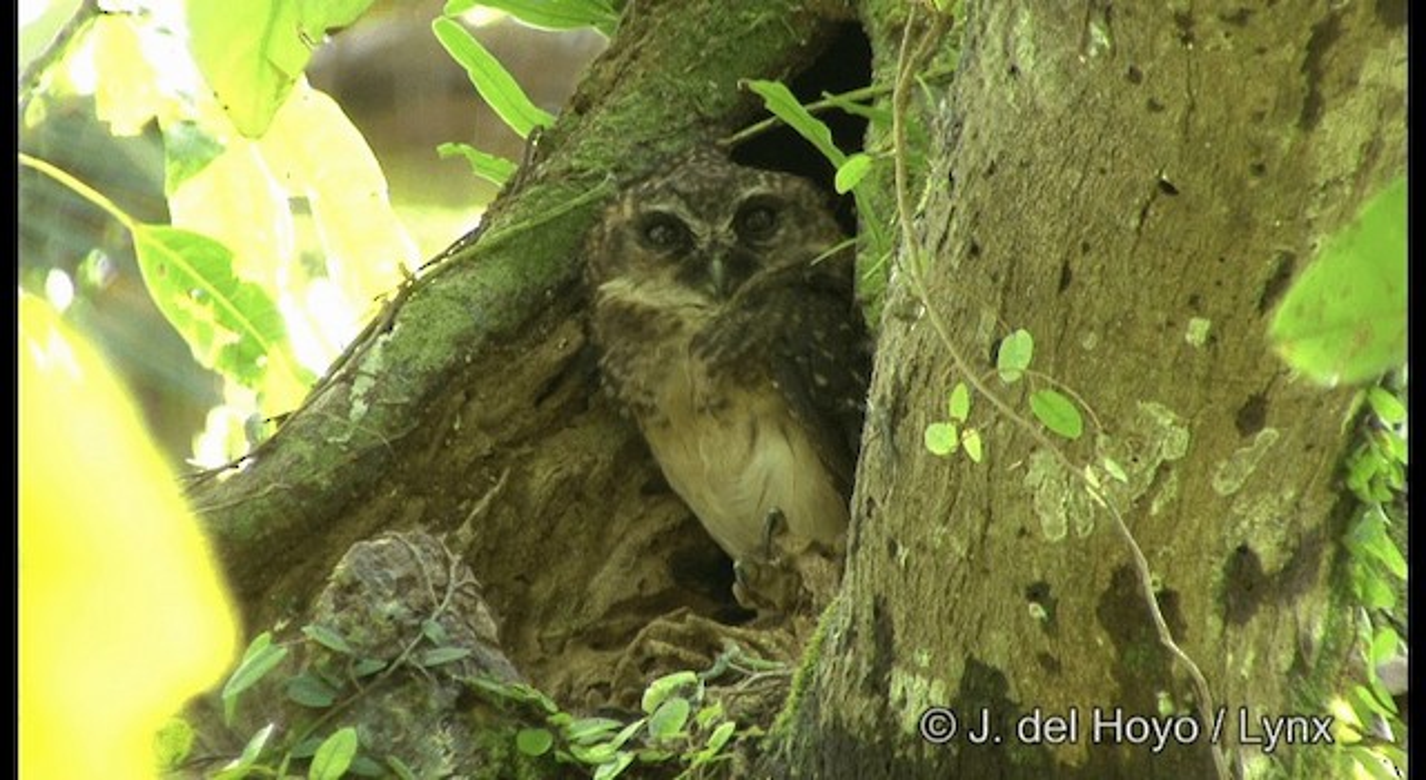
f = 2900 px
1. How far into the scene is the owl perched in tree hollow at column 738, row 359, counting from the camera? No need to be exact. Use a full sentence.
Looking through the camera, the owl perched in tree hollow at column 738, row 359 is about 144 cm away.
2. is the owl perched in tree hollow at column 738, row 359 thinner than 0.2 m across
yes
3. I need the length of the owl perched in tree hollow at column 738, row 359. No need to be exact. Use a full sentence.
The longest visible dimension of the owl perched in tree hollow at column 738, row 359 is 23 cm.
